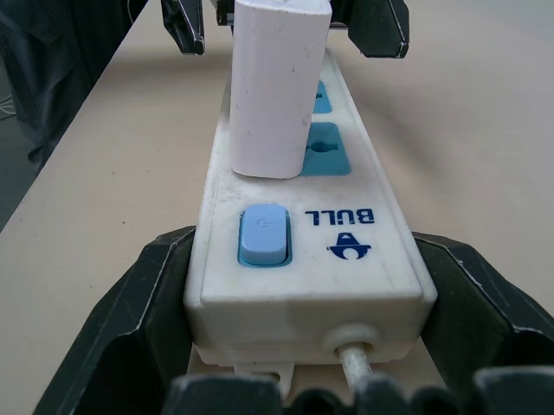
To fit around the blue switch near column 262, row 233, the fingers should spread 0.012 m.
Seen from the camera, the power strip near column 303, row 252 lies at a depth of 0.081 m.
